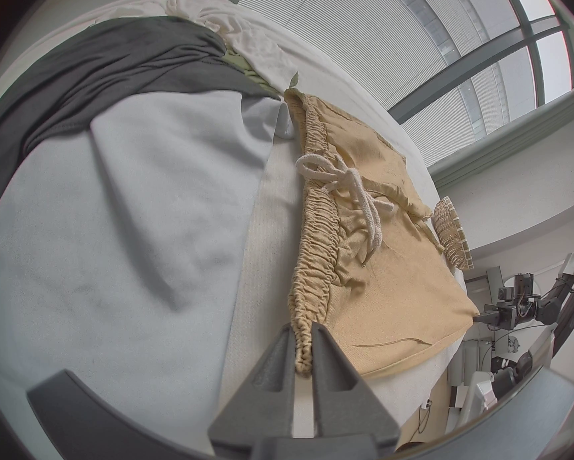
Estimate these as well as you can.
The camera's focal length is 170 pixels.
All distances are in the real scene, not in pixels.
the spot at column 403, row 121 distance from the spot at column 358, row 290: 153 centimetres
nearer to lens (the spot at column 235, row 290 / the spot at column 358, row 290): the spot at column 235, row 290
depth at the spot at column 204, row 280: 9 centimetres
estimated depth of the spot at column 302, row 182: 18 centimetres
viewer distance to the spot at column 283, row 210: 15 centimetres
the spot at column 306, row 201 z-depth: 14 centimetres
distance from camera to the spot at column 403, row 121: 104 centimetres
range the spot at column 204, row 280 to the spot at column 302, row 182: 14 centimetres
